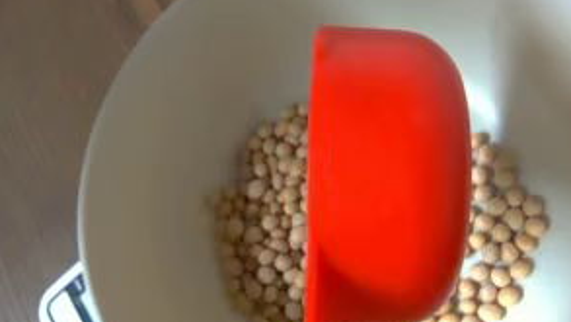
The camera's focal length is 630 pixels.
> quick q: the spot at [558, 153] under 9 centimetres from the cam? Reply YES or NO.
NO
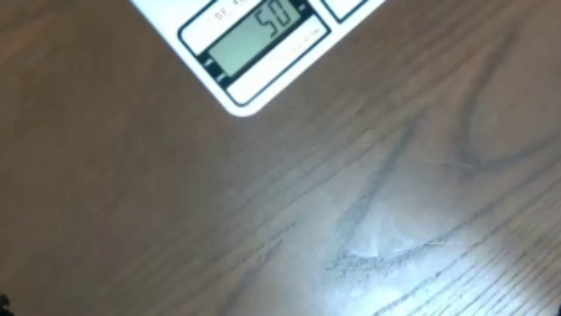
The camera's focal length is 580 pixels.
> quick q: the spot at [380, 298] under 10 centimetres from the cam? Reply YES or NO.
NO
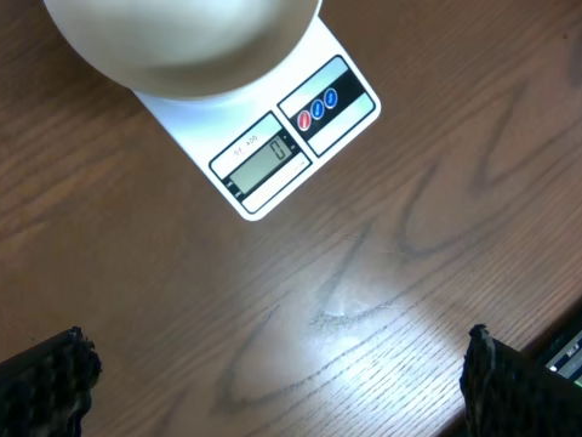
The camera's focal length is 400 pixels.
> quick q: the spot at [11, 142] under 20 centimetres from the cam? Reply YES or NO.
NO
